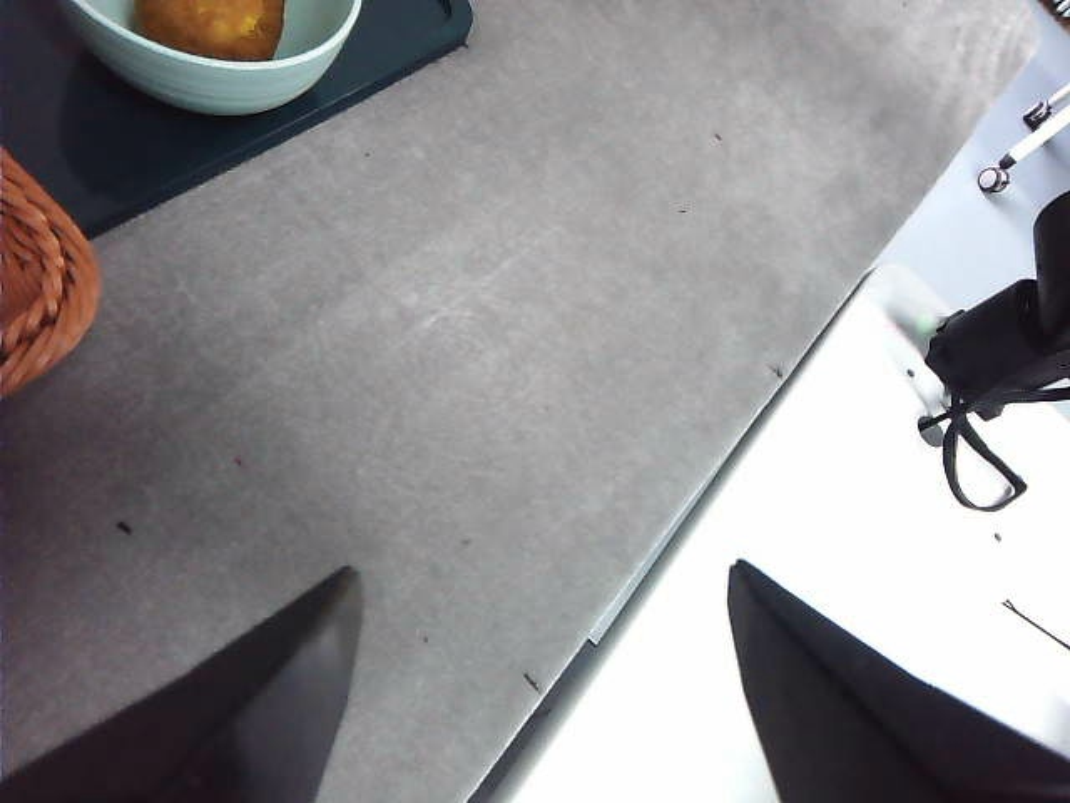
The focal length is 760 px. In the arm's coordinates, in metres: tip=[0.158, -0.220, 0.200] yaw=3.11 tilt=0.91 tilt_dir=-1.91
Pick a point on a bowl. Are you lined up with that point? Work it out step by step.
Bowl: pixel (253, 86)
Where the gripper would land if lowered vertically: (368, 711)
Error right in the picture ≈ -0.077 m
Error up in the picture ≈ 0.217 m
Picture right, in the arm's axes = (cos(yaw), sin(yaw)) = (cos(3.11), sin(3.11)) = (-1.000, 0.032)
Picture up, in the arm's axes = (-sin(yaw), cos(yaw)) = (-0.032, -1.000)
Move = error right · picture right + error up · picture up = -0.077 · (-1.000, 0.032) + 0.217 · (-0.032, -1.000) = (0.070, -0.219) m
Goal = tip + move = (0.158, -0.220) + (0.070, -0.219) = (0.228, -0.439) m
Distance to move = √(0.070² + (-0.219)²) = 0.230 m
Lined up (within 0.02 m)? 0.230 ≥ 0.02, so no
